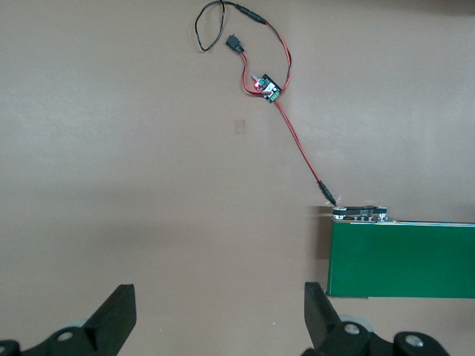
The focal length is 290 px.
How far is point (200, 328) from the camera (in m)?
0.634
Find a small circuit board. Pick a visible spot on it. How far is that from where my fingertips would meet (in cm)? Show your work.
Where the fingertips would meet: at (221, 289), depth ≈ 16.4 cm
Small circuit board: at (264, 84), depth ≈ 57.2 cm
Ahead = object depth − fingertip depth = 57.2 − 16.4 = 40.8 cm
Right of the fingertips ≈ 6.0 cm
Down from the fingertips ≈ -25.5 cm
Distance = √(ahead² + right² + down²) = √(40.8² + 6.0² + (-25.5)²) = 48.5 cm
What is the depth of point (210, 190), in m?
0.602
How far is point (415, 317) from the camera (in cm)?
65.0
